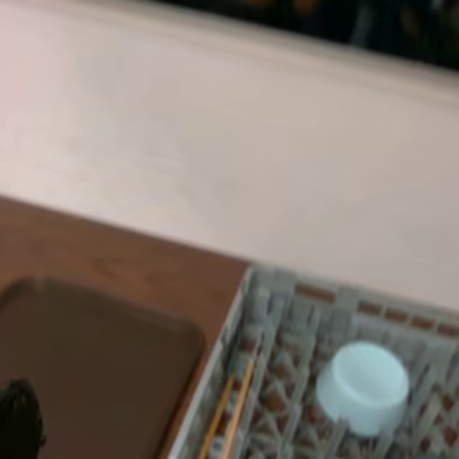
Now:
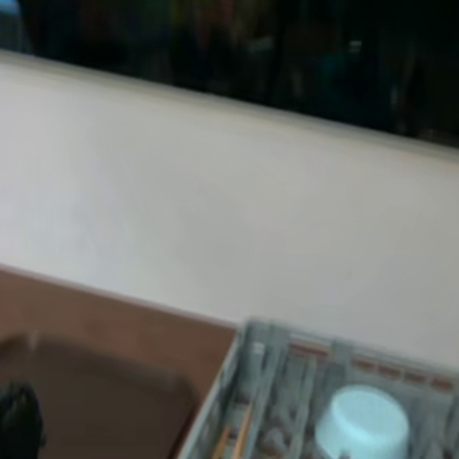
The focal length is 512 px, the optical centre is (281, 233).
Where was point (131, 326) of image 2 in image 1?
[138, 261]
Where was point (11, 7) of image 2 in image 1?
out of view
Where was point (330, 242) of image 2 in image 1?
[341, 179]
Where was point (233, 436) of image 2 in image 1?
[237, 385]
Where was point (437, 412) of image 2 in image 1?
[441, 359]
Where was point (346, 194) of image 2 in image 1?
[359, 129]
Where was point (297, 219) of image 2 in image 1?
[306, 155]
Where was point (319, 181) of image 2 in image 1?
[330, 115]
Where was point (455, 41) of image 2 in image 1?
out of view
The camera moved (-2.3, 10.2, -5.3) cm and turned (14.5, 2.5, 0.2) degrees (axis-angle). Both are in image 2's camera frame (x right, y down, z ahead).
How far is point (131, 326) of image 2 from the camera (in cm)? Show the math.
Match in image 1: (138, 261)
Lens distortion: small
Corrected for the turn = (138, 261) rotated by (-14.5, -2.5, -0.2) degrees = (106, 398)
Shift in y = 398 - 326 = 72 px
Pixels from centre = 398 - 233 = 165 px
Depth = (focal length × move down - pixels from centre × move ahead) / shift = (512 × 10.2 - 165 × (-5.3)) / 72 = (5222.4 - (-874.5)) / 72 = 6096.9 / 72 = 84.7 cm
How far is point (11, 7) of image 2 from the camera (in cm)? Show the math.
Match in image 1: out of view, so can't triangulate
Depth by eye ≈ 82.0 cm
